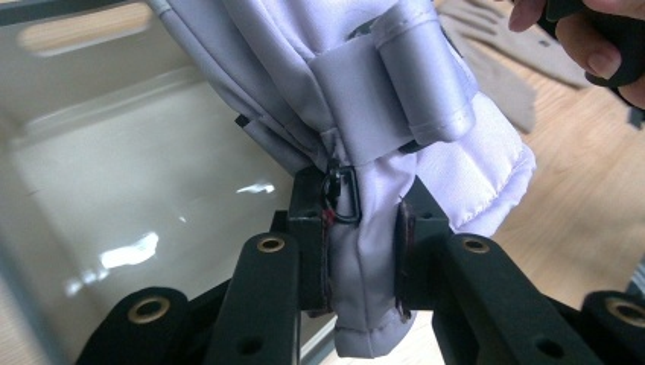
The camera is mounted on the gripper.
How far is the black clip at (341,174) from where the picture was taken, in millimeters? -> Somewhere near 83mm.
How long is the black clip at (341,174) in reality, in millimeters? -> My estimate is 16mm.
